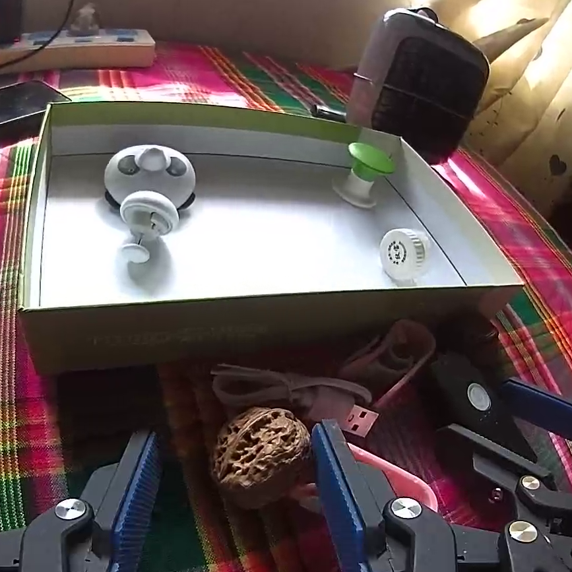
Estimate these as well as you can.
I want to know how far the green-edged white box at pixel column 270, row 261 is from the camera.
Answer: approx. 18.9 cm
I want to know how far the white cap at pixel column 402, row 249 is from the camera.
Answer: approx. 19.4 cm
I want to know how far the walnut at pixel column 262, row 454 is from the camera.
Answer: approx. 10.7 cm
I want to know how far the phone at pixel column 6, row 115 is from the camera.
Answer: approx. 20.9 cm
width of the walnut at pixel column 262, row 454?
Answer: approx. 2.9 cm
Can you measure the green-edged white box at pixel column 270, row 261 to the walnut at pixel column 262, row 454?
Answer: approx. 10.6 cm
